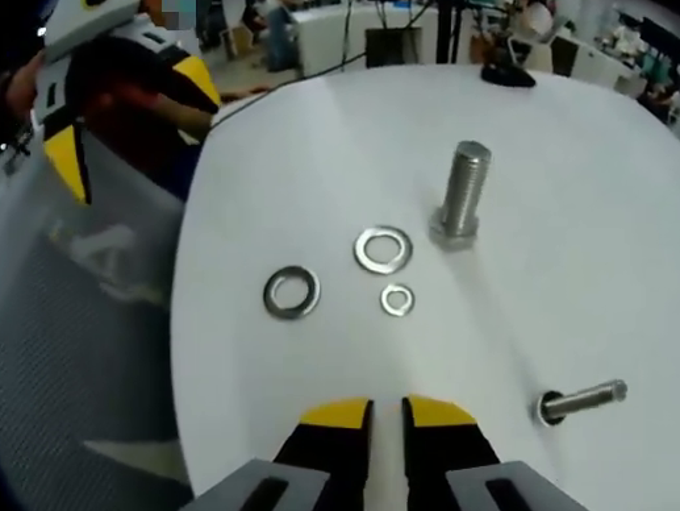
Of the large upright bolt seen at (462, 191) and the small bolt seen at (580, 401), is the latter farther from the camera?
Nope.

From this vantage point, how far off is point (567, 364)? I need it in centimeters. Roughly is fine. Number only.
11

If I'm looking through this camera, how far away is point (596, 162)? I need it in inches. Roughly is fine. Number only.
8

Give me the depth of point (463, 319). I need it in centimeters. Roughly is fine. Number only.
14

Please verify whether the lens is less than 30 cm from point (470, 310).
Yep.

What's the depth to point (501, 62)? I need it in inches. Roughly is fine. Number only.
13

